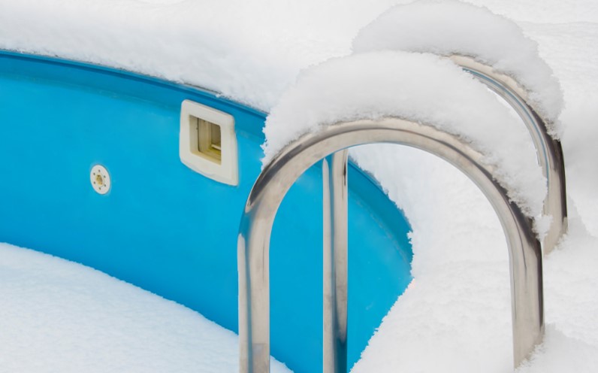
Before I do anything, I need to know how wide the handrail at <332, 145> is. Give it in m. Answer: 0.42
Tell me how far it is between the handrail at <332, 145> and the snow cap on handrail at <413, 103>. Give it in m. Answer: 0.13
